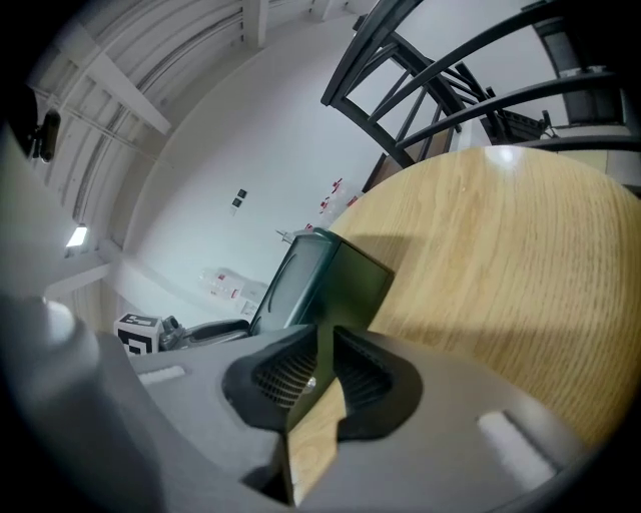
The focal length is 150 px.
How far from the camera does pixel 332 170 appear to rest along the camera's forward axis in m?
1.752

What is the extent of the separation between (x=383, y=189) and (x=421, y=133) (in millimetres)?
504

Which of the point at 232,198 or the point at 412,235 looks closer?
the point at 412,235

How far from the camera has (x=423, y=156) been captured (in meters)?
0.657

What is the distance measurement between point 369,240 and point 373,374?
16.7cm

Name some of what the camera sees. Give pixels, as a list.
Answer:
- box (310,277)

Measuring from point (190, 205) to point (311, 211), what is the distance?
1408 mm

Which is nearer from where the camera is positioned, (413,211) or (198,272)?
(413,211)

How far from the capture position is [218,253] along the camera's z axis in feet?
4.933

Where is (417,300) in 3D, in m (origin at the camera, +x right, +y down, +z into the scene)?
(0.073, 0.037, 0.107)

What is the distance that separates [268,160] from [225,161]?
0.491m

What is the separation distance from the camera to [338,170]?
1.778 metres

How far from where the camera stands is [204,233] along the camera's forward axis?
1.417 meters

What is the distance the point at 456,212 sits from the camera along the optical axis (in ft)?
0.345

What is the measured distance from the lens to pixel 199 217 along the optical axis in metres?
1.369

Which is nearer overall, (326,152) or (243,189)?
(243,189)

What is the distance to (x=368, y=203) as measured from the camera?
262mm

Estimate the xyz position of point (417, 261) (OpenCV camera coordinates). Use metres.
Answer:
(0.082, 0.006, 0.124)
